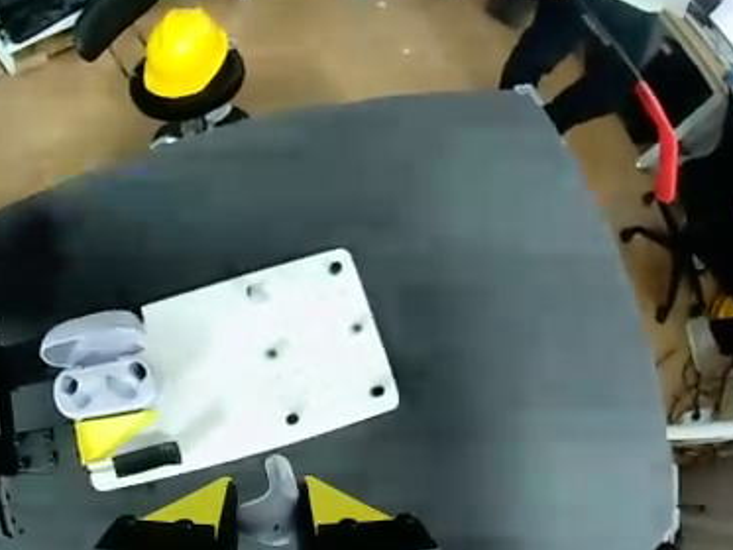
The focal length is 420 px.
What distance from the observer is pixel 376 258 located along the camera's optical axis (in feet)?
1.378

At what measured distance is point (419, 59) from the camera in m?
1.602

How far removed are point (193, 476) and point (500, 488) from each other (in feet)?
0.990

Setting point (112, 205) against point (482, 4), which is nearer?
point (112, 205)

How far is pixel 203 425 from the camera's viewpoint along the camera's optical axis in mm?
326

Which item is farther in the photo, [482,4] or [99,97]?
[482,4]

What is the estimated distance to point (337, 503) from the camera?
8.8 centimetres

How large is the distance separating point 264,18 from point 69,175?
1.047 m

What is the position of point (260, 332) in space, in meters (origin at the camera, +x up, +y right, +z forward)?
(-0.052, -0.095, 0.364)

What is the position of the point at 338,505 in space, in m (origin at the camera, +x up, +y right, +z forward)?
(-0.054, -0.005, 0.087)

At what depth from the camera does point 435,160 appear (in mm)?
479

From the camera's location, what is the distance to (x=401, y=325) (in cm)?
40.2

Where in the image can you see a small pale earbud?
(268, 497)

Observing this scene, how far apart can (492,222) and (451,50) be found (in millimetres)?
1569

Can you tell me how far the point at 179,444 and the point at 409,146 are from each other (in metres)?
0.404

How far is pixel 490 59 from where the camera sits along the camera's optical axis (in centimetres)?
171.7

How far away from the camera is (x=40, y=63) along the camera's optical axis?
1279mm

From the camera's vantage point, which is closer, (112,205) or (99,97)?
(112,205)
